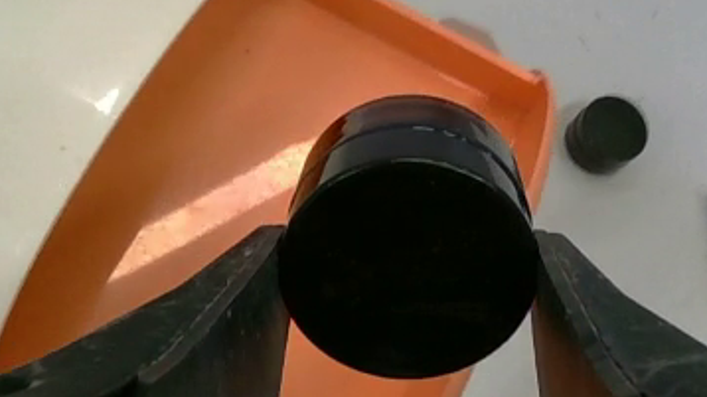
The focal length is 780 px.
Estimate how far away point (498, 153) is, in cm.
14.4
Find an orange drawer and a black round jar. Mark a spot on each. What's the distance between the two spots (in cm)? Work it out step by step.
Orange drawer: at (208, 212), depth ≈ 28.5 cm
Black round jar: at (407, 247), depth ≈ 13.3 cm
Gap across the image ≈ 8.0 cm
Depth gap = 28.5 - 13.3 = 15.2 cm
Distance = sqrt(gap across the image^2 + depth gap^2) = sqrt(8.0^2 + 15.2^2) = 17.2 cm
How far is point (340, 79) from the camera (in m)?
0.312
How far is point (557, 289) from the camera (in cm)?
11.2
